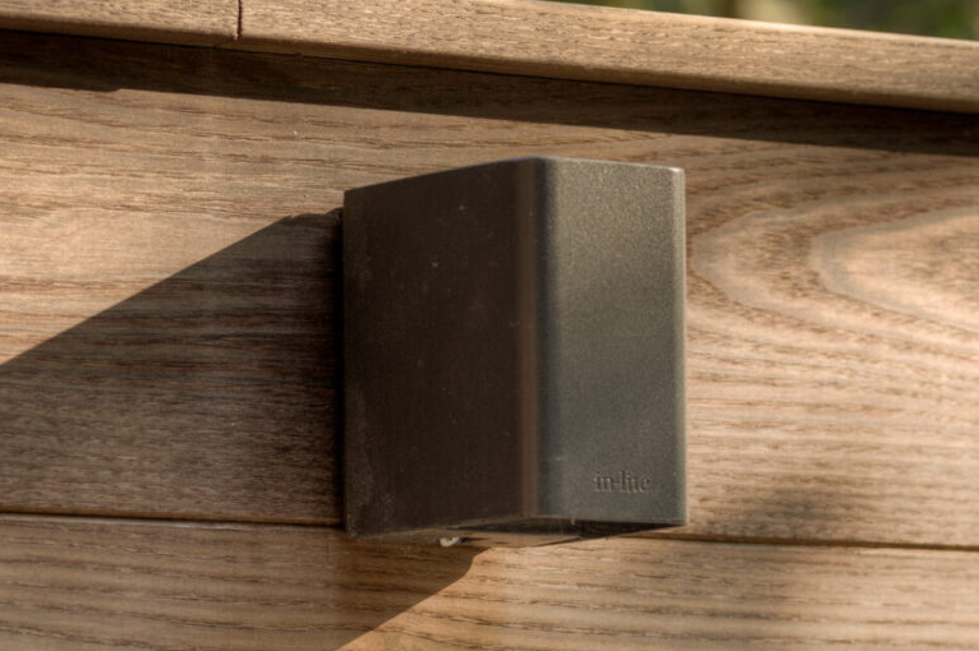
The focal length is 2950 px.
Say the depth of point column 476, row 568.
Around 850mm.
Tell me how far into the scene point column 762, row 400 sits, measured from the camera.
Around 874mm.
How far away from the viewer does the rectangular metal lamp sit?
Around 771mm.
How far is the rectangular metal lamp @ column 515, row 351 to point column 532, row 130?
Around 114mm.
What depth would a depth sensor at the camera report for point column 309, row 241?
Around 838mm.
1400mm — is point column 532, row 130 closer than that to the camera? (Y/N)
Y.
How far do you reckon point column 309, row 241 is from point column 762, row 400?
Around 142mm.
